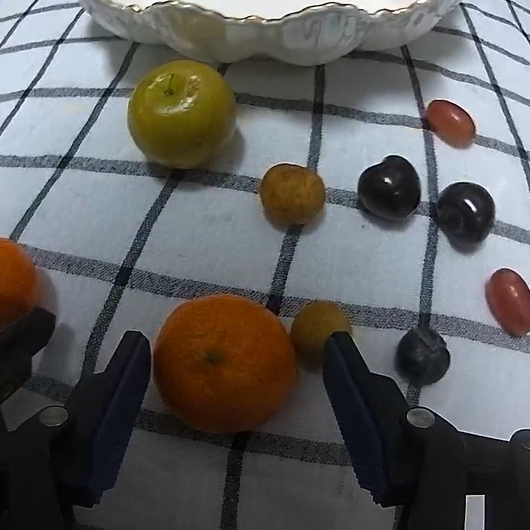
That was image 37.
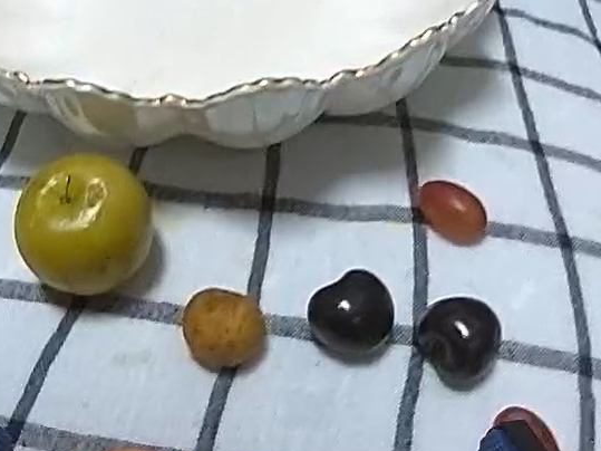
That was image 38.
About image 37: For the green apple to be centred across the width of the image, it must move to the right.
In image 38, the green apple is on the left.
